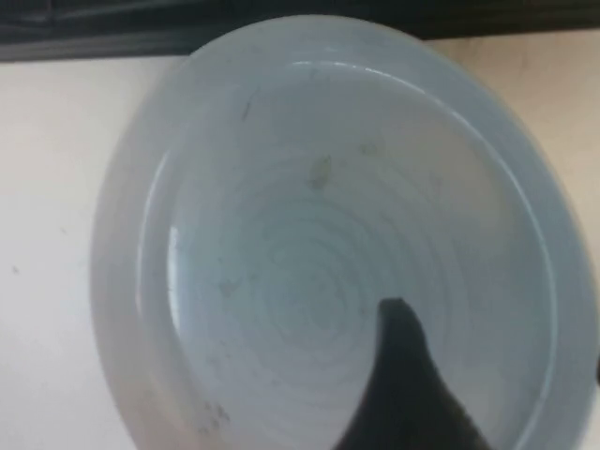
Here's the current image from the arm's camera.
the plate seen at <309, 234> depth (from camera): 215 mm
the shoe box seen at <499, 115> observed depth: no shoe box in this image
